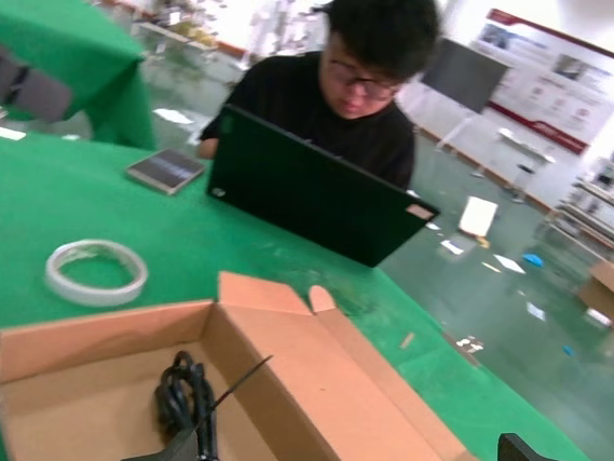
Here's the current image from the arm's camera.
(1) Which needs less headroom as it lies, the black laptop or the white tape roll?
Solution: white tape roll
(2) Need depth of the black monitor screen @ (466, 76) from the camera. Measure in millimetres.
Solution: 6257
